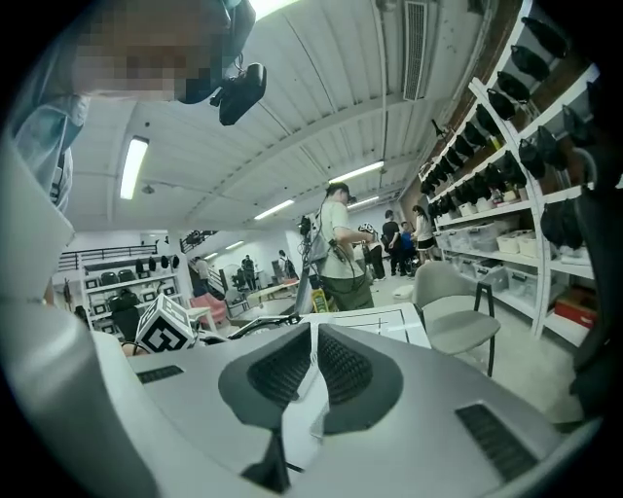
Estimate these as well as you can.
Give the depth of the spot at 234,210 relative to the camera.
around 377 cm

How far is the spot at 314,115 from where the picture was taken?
around 162 cm

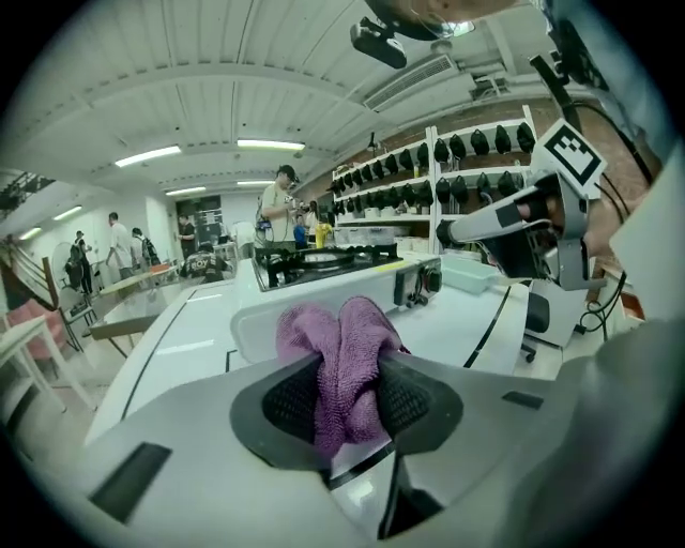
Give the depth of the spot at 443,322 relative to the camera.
around 21 cm

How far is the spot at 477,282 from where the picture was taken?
around 27 cm

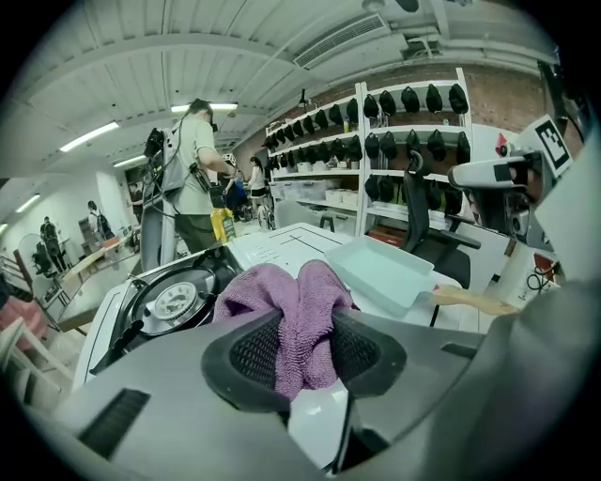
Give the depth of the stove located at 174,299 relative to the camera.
around 15 cm

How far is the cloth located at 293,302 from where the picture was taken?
around 9 cm

